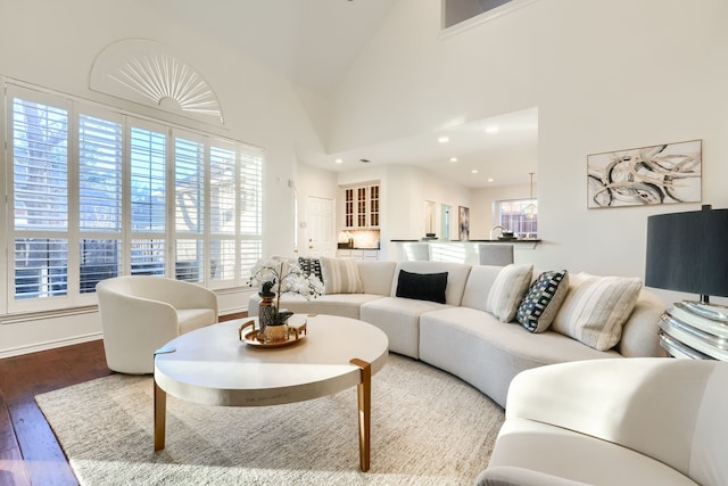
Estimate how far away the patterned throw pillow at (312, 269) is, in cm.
388.3
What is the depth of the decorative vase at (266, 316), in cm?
193.9
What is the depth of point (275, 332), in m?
1.899
